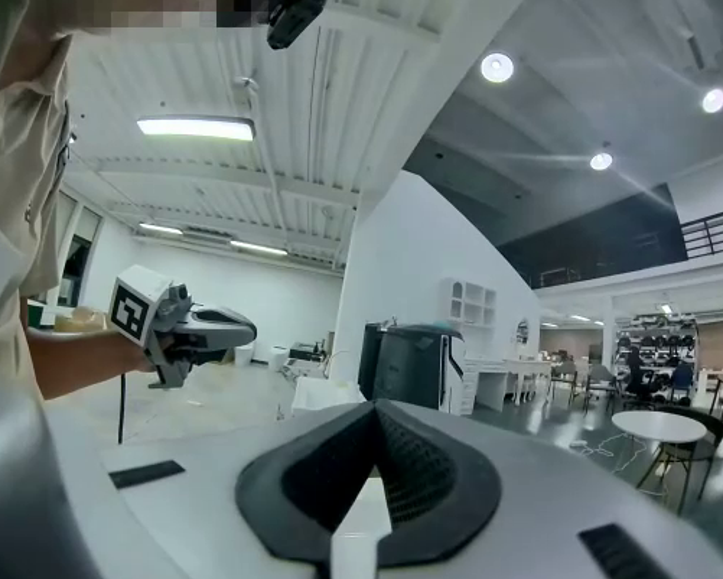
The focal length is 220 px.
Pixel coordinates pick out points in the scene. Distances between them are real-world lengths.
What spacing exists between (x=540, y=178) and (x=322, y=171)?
6.990 metres

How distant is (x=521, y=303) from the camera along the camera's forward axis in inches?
145.47

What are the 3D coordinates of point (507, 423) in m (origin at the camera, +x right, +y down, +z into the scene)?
(1.837, 1.714, 2.151)

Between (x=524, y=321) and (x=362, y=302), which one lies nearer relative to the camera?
(x=362, y=302)

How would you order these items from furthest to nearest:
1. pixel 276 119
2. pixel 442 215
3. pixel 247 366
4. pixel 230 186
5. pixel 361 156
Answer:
pixel 247 366 → pixel 442 215 → pixel 230 186 → pixel 361 156 → pixel 276 119

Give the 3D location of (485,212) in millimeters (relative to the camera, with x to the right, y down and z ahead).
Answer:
(4724, -2982, 7380)

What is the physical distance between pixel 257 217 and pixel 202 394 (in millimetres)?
3047

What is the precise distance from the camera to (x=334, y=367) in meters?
1.898

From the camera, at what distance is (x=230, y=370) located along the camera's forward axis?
3.998 m

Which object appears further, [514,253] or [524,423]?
[514,253]

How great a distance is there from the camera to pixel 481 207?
732.5 cm

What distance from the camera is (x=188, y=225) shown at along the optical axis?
14.232ft

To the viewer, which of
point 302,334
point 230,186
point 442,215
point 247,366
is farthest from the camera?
point 302,334

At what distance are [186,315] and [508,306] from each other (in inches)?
174.93

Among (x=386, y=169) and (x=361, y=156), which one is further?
(x=361, y=156)

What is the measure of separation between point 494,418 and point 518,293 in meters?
2.525

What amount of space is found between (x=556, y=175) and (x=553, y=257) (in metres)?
2.822

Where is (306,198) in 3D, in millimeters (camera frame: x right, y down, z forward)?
(-680, -1116, 2548)

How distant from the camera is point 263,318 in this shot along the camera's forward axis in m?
5.158

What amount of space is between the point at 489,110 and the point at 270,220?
5562 millimetres

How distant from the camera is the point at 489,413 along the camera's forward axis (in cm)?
252.8

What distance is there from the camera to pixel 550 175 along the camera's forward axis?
4.916 m

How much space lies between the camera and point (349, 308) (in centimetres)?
201.8
